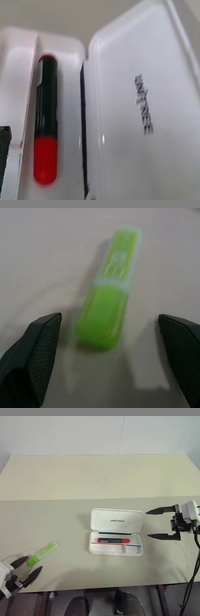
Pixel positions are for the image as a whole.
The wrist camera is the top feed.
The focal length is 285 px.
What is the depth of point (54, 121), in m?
0.22
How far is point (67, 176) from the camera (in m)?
0.21
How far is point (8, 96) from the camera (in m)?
0.24
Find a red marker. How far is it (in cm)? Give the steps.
Position in the image: (46, 119)
Endpoints: (35, 120), (57, 120)
Apparent span = 57 − 35 = 22 px
True span ≈ 1.6 cm
Distance = focal length × true span ÷ apparent span = 285 × 1.6 ÷ 22 = 20.7 cm
